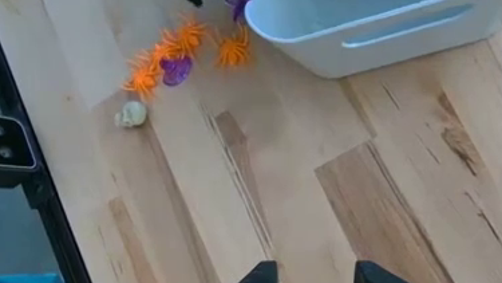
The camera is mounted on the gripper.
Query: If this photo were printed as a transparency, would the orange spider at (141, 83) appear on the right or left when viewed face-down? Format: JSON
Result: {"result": "right"}
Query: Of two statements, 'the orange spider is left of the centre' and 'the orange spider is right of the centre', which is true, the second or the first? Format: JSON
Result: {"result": "the first"}
